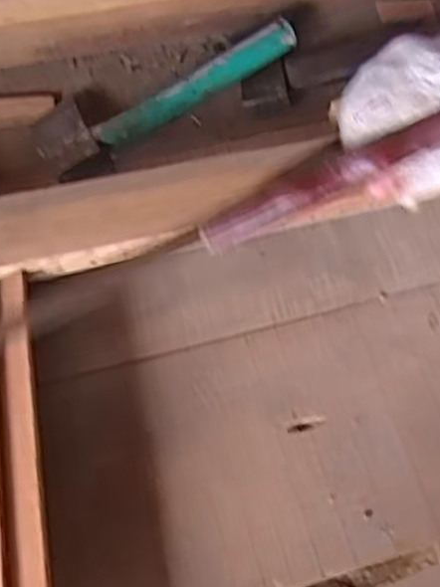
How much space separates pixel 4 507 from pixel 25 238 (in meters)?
0.191

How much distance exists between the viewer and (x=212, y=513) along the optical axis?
0.609 metres

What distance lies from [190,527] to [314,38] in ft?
1.609

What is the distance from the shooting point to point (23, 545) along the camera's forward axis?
52.3cm

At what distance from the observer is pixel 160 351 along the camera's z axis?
652mm

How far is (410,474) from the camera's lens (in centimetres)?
60.7

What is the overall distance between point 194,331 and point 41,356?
0.123 metres

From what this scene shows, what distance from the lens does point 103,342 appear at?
25.30 inches

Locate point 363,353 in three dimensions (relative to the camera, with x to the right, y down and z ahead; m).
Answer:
(0.120, 0.047, 0.638)

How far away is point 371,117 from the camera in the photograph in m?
0.389

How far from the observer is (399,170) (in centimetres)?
40.0

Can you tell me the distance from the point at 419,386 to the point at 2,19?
495 millimetres

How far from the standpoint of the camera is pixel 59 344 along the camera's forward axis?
63.5 centimetres

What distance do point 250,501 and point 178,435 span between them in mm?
74

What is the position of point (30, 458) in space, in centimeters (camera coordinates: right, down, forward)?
(-11.9, 10.0, 52.2)

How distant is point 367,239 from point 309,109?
14.7 centimetres

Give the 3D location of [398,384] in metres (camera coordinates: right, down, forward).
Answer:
(0.146, 0.071, 0.631)

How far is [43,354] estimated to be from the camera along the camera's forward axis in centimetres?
63.5
